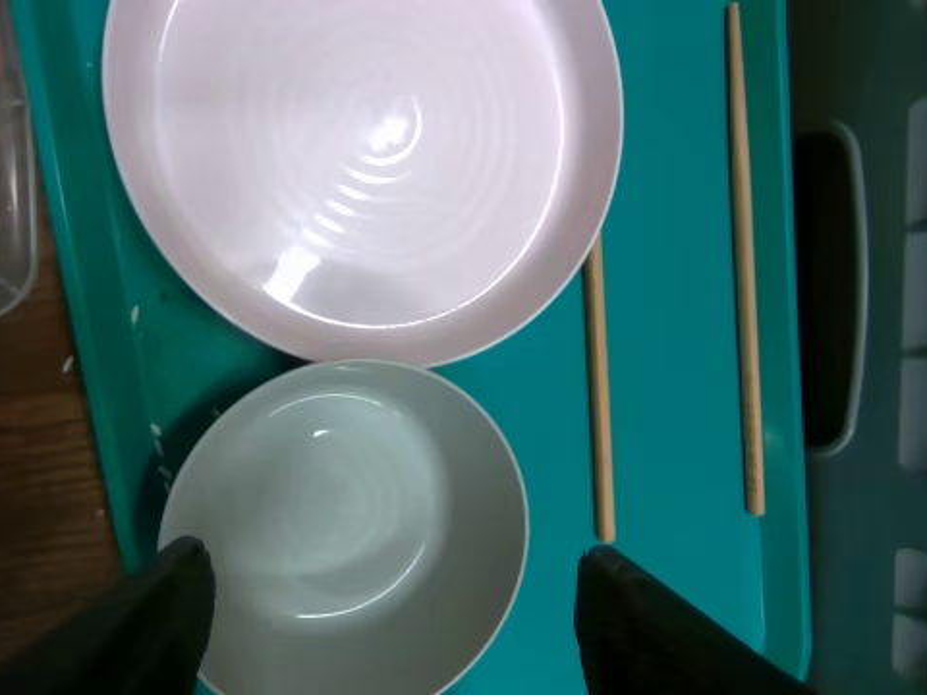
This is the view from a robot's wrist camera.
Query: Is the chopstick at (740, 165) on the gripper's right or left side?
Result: right
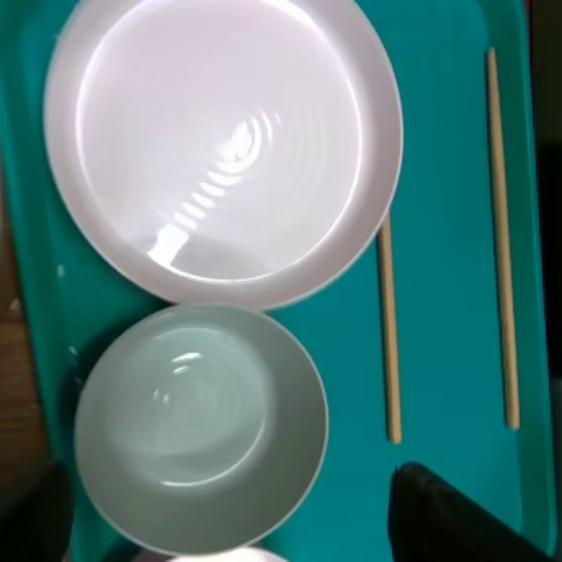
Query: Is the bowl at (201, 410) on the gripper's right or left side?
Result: left
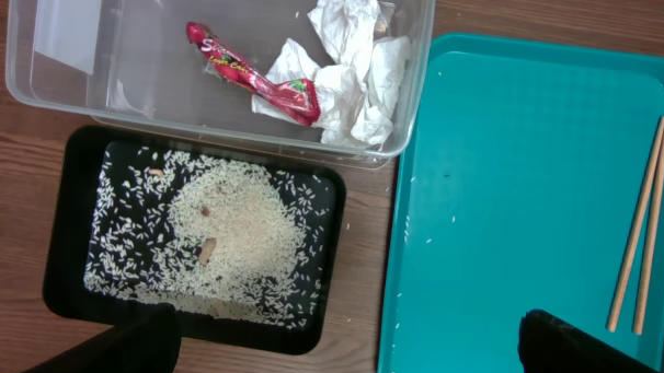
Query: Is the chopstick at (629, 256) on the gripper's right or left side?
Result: right
